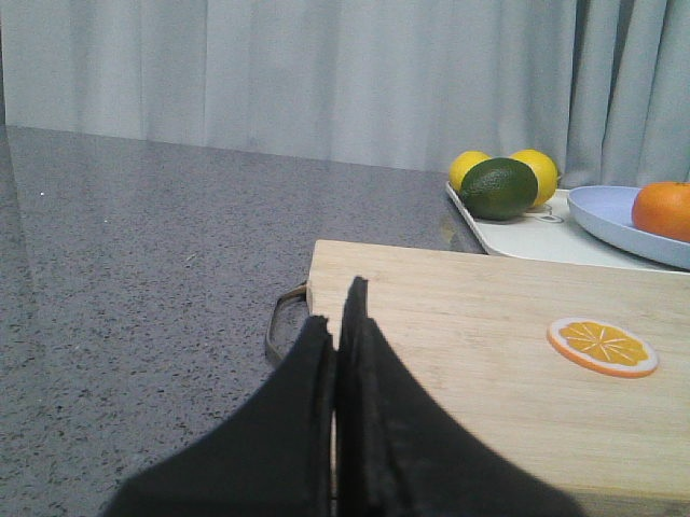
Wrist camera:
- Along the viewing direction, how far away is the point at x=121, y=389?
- approx. 250 mm
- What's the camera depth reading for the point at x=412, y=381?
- approx. 91 mm
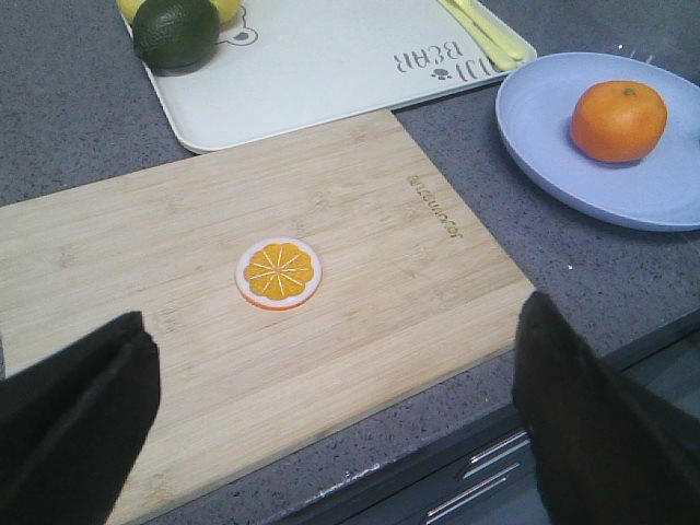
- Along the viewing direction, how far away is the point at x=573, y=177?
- approx. 452 mm
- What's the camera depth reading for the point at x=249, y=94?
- approx. 500 mm
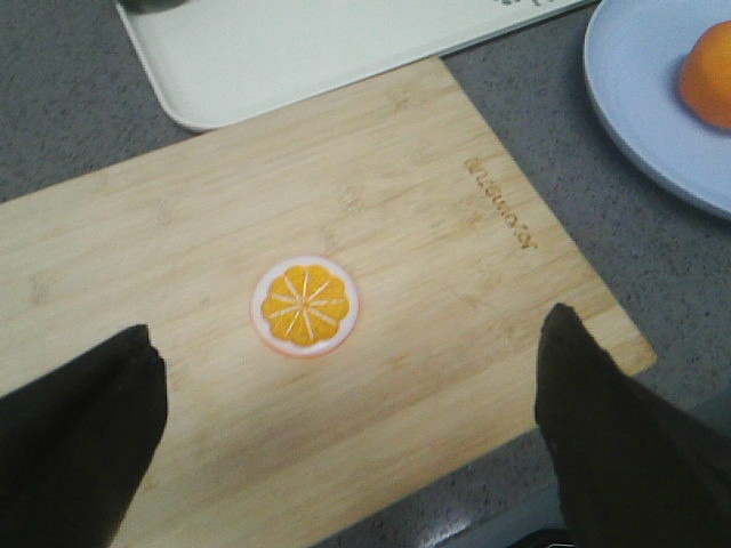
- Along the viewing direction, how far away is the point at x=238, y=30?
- approx. 402 mm
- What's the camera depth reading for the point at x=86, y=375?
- approx. 80 mm
